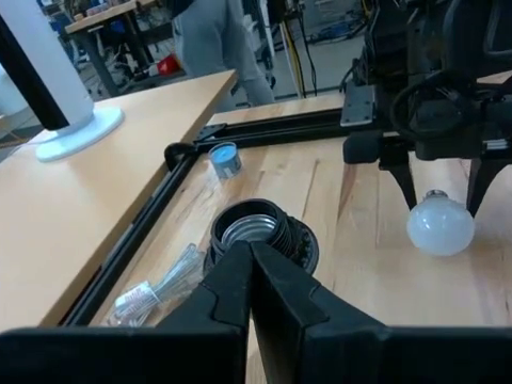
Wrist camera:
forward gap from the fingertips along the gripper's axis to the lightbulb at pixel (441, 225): 19 cm
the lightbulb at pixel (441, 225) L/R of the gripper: right
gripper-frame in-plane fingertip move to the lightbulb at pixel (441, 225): right: 20 cm; down: 8 cm
